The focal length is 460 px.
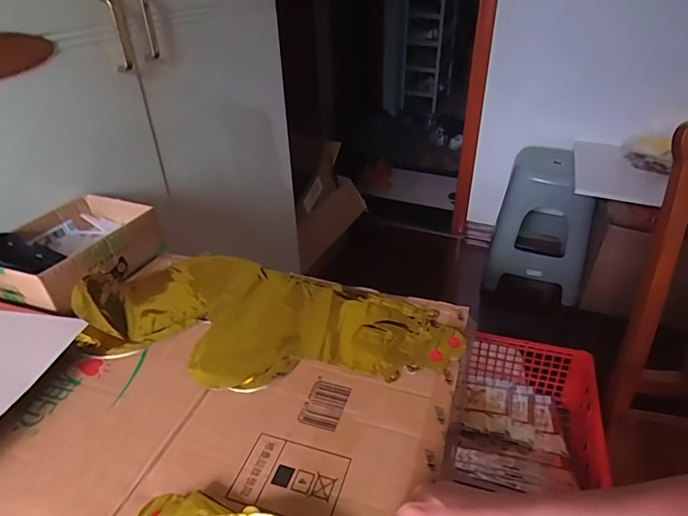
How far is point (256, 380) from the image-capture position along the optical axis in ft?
1.619

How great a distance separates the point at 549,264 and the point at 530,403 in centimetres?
111.6

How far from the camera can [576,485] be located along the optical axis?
72.1cm

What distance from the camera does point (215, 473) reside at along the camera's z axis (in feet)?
1.362

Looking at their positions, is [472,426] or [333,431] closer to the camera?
[333,431]

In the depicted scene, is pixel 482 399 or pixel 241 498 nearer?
pixel 241 498

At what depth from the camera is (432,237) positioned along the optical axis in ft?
8.007

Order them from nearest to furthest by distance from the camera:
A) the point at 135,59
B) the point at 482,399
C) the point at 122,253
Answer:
the point at 122,253 → the point at 135,59 → the point at 482,399

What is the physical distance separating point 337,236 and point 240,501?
1945mm

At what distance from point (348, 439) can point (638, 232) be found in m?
1.794

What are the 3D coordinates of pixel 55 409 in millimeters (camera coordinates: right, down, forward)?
(-285, 151, 484)

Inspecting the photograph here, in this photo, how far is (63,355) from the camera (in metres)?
0.526

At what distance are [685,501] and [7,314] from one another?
0.686 m

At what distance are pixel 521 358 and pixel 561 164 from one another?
1.409 metres

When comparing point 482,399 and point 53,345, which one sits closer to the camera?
point 53,345

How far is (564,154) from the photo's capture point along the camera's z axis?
85.40 inches

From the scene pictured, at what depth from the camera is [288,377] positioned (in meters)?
0.501

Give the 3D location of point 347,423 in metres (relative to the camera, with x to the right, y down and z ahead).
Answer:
(0.004, 0.164, 0.457)

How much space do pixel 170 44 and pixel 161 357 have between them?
583 millimetres

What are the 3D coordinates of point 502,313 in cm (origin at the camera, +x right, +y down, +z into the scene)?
(78.0, 27.4, 218.8)

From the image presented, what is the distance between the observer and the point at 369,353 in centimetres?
52.5

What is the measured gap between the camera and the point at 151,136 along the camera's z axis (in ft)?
2.763

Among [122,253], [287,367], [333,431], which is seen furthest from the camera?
[122,253]
